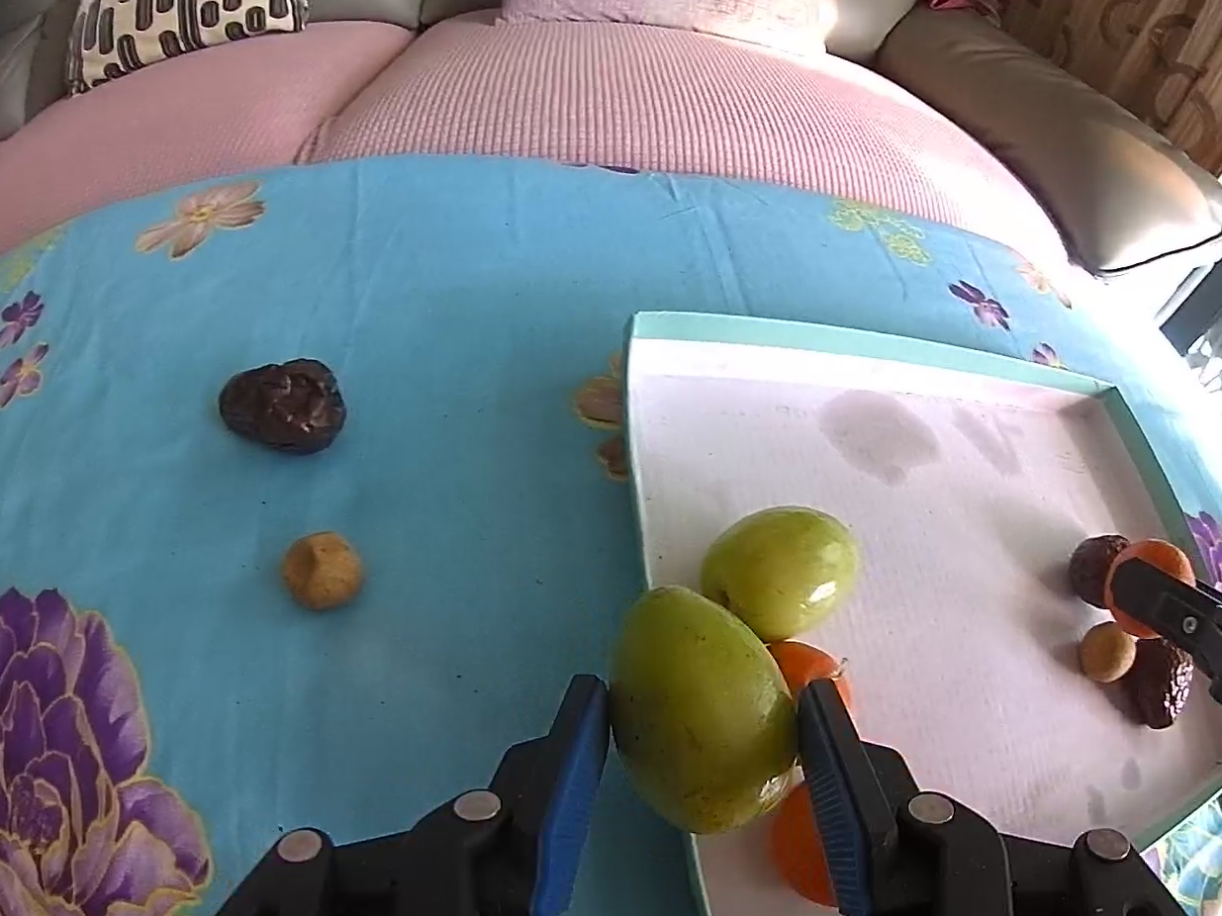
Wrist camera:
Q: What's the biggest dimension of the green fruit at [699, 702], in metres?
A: 0.05 m
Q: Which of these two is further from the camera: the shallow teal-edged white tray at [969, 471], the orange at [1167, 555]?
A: the shallow teal-edged white tray
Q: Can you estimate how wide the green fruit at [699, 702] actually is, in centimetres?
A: 4 cm
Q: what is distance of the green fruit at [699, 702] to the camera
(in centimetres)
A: 11 cm
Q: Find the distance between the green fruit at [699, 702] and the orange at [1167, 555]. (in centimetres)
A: 17 cm
